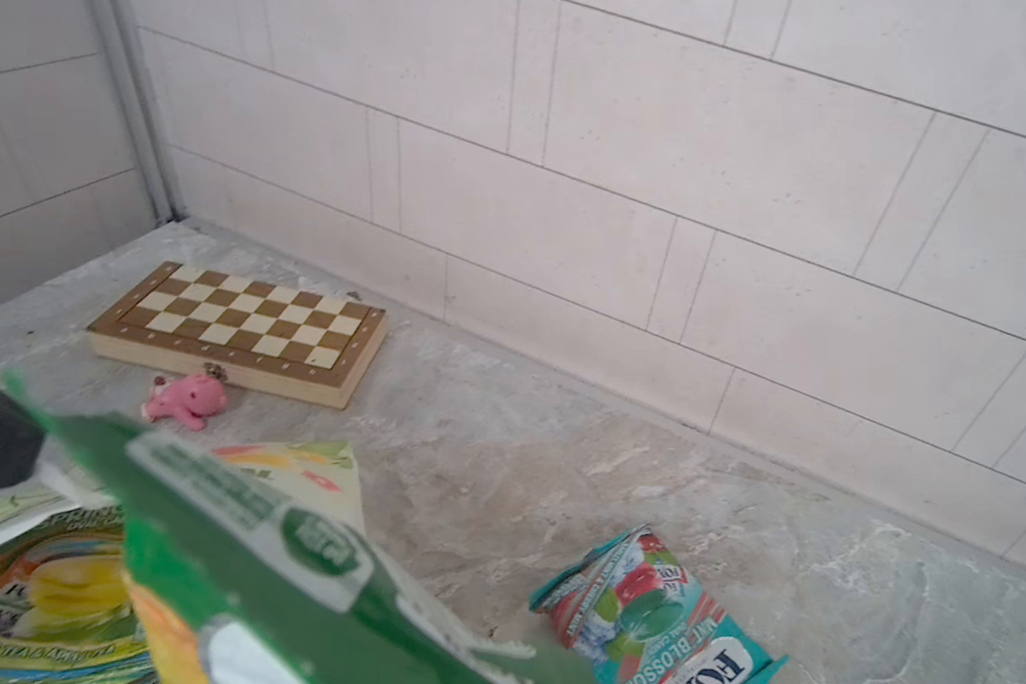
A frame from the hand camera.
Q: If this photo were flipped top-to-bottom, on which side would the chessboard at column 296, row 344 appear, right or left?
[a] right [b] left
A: [b]
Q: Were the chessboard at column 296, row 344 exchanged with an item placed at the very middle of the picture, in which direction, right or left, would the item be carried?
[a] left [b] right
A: [a]
